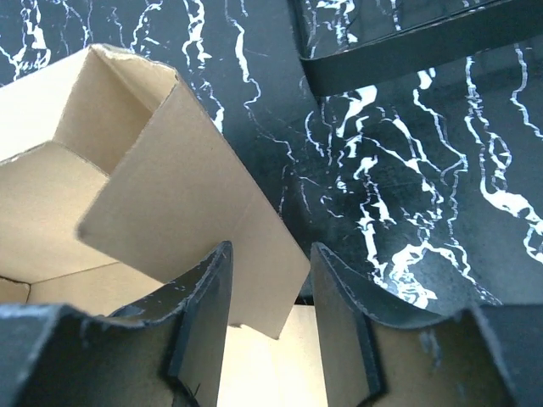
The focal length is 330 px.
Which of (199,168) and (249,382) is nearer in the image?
(199,168)

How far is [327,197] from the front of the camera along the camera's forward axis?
0.271 metres

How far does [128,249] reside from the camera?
0.128 metres

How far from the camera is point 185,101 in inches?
5.25

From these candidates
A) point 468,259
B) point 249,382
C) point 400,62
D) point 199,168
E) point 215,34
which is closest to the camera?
point 199,168

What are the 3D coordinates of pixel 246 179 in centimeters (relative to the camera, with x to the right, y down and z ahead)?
(-1.5, -1.5, 17.5)

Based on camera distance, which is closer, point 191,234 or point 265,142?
point 191,234

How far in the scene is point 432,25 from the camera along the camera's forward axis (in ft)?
0.618

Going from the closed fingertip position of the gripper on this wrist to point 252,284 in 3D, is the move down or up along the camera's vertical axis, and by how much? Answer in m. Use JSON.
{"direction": "down", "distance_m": 0.026}

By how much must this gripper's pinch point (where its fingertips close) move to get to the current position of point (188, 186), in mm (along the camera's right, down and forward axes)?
(-36, -28, -4)

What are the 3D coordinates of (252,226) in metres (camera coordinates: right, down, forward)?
(-0.013, 0.011, 0.186)

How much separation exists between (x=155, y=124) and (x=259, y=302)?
0.128 metres

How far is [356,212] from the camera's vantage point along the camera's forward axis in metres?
0.264

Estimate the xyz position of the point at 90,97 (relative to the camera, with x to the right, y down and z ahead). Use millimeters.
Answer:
(-83, -50, 148)

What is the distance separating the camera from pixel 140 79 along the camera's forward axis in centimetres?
15.1

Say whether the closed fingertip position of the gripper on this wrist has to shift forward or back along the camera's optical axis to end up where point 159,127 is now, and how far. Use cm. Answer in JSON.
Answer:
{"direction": "back", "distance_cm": 2.2}

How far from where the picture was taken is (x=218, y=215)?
164 millimetres

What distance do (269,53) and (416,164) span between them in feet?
0.520

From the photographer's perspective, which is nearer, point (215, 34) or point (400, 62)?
point (400, 62)

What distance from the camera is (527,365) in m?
0.030

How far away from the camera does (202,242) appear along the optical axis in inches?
6.26

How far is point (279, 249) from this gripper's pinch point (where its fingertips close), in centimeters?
6.4

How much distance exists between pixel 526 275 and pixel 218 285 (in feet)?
0.749

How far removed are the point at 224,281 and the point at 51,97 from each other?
0.114 m

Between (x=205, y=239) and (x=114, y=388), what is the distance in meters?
0.113

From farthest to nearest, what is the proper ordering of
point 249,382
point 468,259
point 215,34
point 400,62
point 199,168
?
point 215,34 > point 249,382 > point 468,259 > point 400,62 > point 199,168

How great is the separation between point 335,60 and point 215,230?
129 mm
